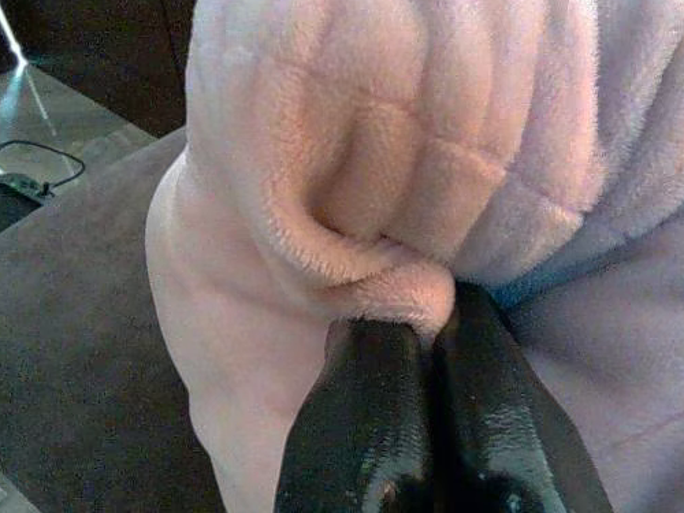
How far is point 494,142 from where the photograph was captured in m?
0.069

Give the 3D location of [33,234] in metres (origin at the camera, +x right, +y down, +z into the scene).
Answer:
(-0.208, -0.015, 0.387)

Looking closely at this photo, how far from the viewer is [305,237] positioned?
7.0 cm

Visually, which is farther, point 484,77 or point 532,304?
point 532,304

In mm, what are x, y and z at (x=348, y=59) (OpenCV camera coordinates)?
(1, -22, 63)

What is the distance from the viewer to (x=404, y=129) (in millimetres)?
67

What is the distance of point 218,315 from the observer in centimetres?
12.8

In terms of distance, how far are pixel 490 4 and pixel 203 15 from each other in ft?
0.129

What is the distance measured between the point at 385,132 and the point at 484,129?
13 mm

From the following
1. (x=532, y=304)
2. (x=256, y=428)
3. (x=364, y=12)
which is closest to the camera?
(x=364, y=12)

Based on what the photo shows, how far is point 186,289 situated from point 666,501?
0.106 meters

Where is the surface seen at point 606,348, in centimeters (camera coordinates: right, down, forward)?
(4.2, 1.5, 8.6)

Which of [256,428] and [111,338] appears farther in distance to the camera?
[111,338]

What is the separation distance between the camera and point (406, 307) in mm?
73

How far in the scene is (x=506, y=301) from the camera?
0.309 ft

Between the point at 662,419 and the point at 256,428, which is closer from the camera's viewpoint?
the point at 662,419

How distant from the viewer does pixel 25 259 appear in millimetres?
370

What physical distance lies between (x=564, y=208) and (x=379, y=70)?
3.2 centimetres

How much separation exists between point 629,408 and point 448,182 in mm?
46

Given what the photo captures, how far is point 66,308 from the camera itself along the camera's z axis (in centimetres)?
34.6

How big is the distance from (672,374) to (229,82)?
2.96 inches

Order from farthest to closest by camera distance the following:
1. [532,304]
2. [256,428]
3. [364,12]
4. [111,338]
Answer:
[111,338] → [256,428] → [532,304] → [364,12]

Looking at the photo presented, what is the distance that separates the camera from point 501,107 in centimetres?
6.8
